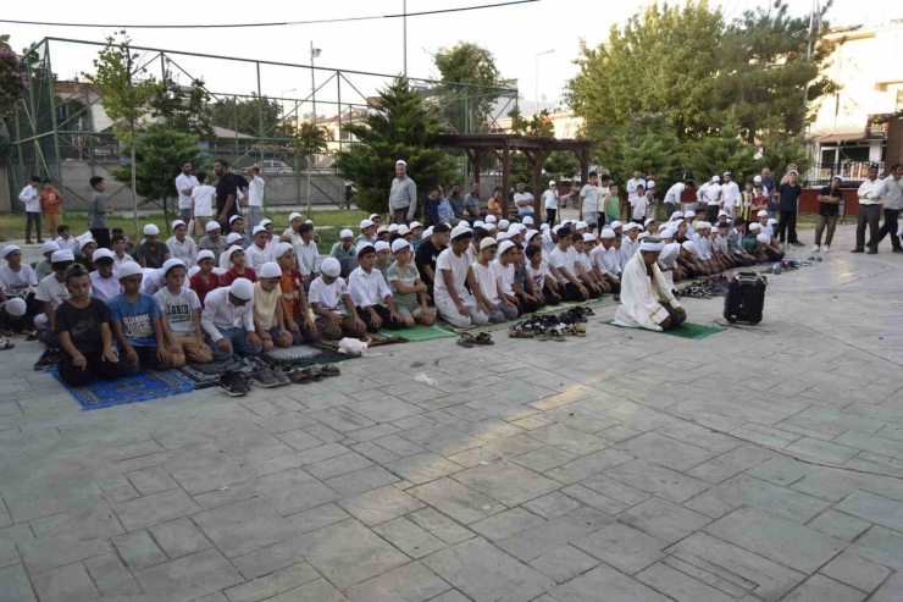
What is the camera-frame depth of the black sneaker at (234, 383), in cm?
587.5
